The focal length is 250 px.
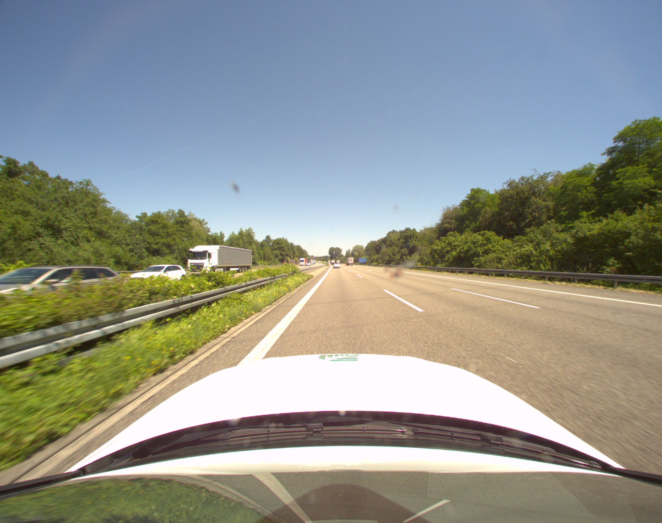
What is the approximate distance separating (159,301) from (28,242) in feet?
83.6

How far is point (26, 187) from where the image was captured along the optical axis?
23926mm

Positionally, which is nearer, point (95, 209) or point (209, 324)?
point (209, 324)

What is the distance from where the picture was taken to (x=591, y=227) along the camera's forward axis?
16982mm

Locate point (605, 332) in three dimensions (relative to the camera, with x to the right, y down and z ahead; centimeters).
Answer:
(546, 144, 500)

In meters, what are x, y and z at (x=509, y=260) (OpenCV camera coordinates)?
(16.51, 0.04, 23.50)

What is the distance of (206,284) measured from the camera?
7.09 m

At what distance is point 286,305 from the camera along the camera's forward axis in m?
8.75

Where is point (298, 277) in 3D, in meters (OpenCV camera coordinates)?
(-2.89, 1.37, 19.19)

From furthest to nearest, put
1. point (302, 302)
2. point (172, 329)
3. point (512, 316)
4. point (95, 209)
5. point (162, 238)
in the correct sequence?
1. point (162, 238)
2. point (95, 209)
3. point (302, 302)
4. point (512, 316)
5. point (172, 329)

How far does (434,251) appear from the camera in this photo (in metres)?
43.9

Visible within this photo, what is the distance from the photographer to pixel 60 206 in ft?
83.3

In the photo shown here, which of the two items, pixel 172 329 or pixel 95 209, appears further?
pixel 95 209

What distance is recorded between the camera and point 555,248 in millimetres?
19804

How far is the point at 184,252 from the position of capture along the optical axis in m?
40.4

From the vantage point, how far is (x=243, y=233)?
69.6 metres

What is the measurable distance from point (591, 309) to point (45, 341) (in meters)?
11.9

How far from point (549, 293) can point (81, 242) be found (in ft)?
131

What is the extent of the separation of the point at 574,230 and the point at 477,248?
1136 cm

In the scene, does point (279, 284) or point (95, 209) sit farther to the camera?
point (95, 209)

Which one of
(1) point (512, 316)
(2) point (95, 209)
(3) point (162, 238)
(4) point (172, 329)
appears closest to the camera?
(4) point (172, 329)

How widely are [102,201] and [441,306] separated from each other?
142 feet

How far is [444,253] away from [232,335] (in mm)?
40557
